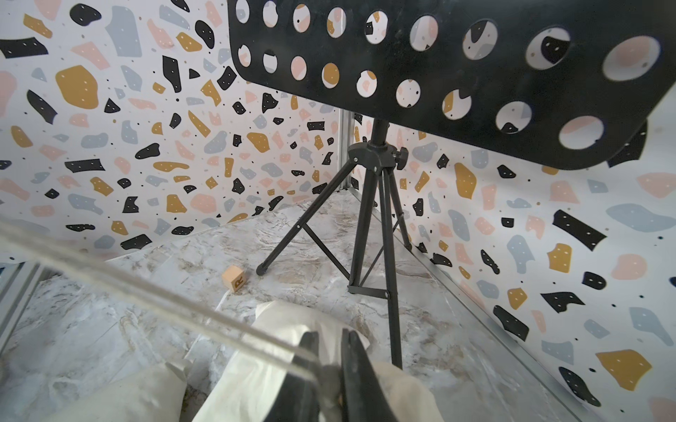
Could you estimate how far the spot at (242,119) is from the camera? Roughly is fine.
57 centimeters.
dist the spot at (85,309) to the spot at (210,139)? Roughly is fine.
38 centimeters.
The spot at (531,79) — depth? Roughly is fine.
17 centimeters.
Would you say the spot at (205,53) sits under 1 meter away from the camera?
Yes.
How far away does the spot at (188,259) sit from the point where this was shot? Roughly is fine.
51 centimeters.
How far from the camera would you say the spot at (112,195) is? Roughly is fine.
51 centimeters.
